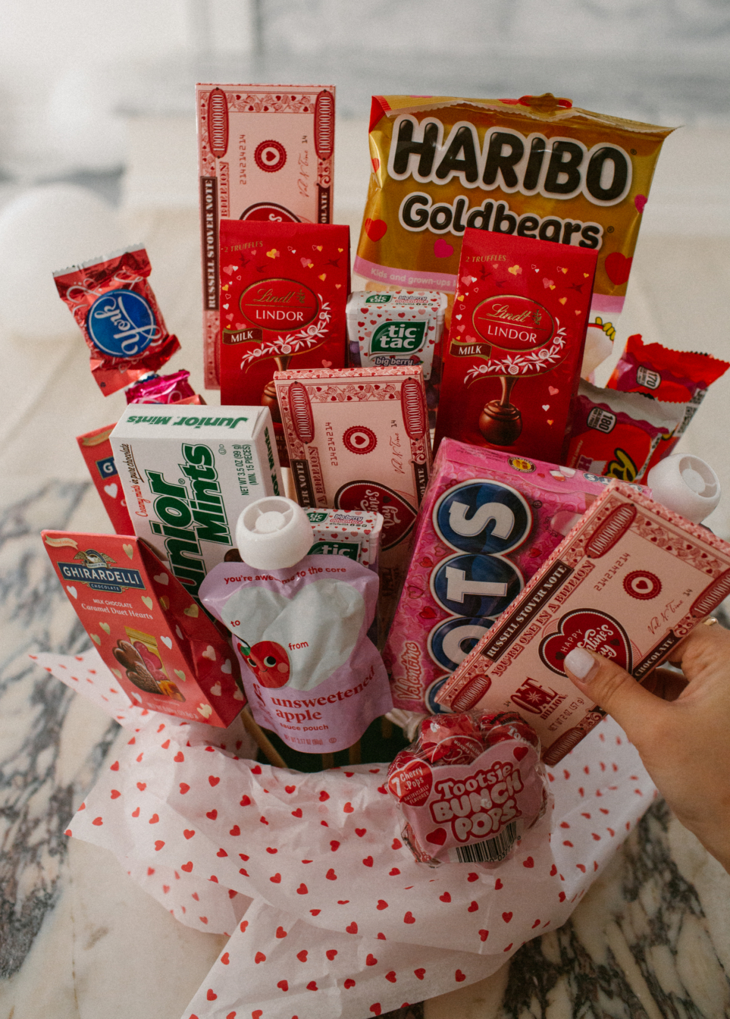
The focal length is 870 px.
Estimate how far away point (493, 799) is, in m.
0.39
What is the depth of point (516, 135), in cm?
43.7
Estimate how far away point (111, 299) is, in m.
0.45
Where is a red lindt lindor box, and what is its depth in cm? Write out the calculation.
Location: (280, 307)
Edges: (281, 462), (295, 223)
Size in pixels = √((295 - 281)² + (462 - 223)²) = 239 px
Actual size ≈ 12.0 cm
Distance from the camera = focal length × actual size / size in pixels = 870 × 12.0 / 239 = 43.7 cm
